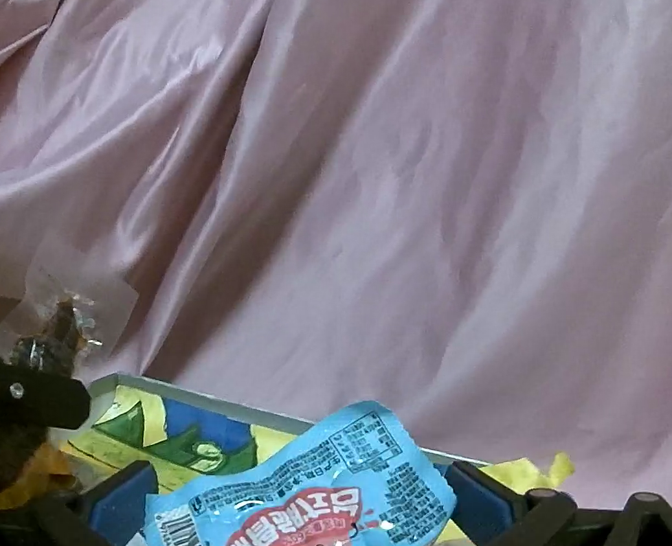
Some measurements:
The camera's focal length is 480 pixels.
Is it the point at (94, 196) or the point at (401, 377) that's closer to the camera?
The point at (94, 196)

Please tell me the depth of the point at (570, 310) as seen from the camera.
38 cm

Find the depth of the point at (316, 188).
44 cm

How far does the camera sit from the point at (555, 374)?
40 cm

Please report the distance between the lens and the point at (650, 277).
39 cm

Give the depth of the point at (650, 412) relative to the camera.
42 cm

